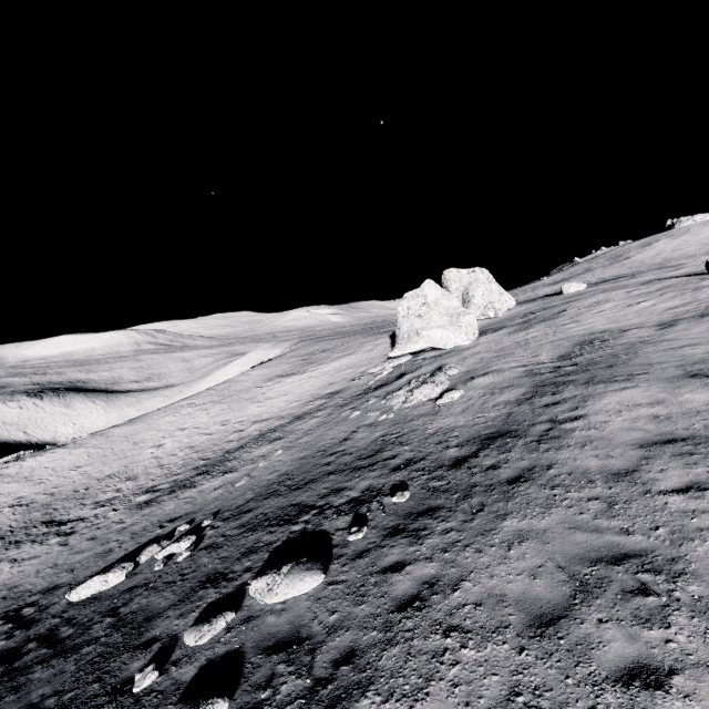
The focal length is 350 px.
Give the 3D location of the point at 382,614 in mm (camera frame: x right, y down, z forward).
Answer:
(501, 4612, 6293)

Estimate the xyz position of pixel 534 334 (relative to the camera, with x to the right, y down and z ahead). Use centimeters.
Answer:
(1212, -138, 2386)

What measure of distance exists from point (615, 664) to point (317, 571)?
17.7 feet

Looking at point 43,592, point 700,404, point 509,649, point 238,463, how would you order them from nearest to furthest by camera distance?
1. point 509,649
2. point 700,404
3. point 43,592
4. point 238,463

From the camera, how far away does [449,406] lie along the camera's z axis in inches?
616

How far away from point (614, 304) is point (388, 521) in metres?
24.0

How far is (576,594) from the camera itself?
538 cm

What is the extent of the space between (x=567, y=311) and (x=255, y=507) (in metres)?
25.7

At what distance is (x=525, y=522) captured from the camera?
723 centimetres

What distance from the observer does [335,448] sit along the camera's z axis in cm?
1705

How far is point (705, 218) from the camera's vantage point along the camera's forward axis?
71938 millimetres

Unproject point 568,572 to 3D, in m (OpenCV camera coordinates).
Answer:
(3.50, 3.56, 5.79)

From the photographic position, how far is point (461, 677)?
4.77 meters

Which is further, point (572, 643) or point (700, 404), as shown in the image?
point (700, 404)

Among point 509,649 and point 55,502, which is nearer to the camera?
point 509,649

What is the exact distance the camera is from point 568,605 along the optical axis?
17.2ft

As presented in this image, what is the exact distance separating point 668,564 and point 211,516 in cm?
1458

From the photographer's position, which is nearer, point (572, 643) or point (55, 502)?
point (572, 643)

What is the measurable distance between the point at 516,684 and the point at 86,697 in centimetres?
835

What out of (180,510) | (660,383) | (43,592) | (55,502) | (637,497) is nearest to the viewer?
(637,497)

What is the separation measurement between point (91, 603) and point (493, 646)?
1284cm

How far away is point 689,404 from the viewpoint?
9477 millimetres

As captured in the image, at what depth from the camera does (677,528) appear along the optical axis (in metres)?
5.91
